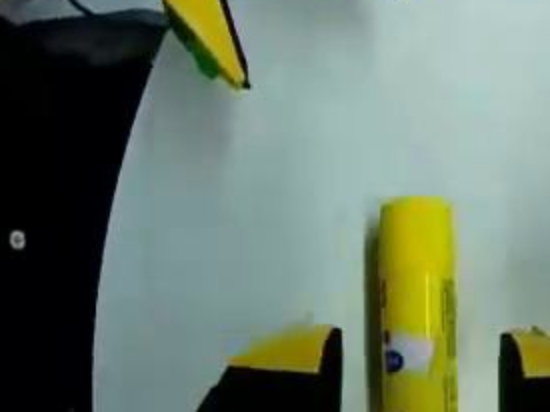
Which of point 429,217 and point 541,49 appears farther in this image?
point 541,49

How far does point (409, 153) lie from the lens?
164mm

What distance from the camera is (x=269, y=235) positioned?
0.546ft

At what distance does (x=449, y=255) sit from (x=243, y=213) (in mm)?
82

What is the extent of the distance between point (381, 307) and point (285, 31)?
0.134m

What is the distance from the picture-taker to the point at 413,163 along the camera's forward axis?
162 mm

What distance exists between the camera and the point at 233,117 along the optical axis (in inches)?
7.26

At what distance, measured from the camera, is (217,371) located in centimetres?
15.6

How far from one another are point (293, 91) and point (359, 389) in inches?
4.95

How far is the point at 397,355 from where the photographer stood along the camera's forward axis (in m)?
0.125

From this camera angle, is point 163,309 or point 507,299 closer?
point 507,299

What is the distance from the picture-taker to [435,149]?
162 millimetres

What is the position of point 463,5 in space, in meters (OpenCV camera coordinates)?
(0.091, -0.101, 0.179)

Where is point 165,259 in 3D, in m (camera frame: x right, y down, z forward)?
(-0.047, 0.023, 0.173)

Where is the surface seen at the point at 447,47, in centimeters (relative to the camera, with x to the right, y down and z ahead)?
(7.8, -7.4, 17.4)

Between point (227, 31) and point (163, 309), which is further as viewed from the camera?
point (163, 309)

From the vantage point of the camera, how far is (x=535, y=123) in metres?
0.155

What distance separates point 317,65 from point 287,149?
4.3cm

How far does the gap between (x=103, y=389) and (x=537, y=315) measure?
18.2cm

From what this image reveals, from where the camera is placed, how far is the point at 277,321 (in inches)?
6.17

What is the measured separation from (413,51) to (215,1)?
0.095 meters
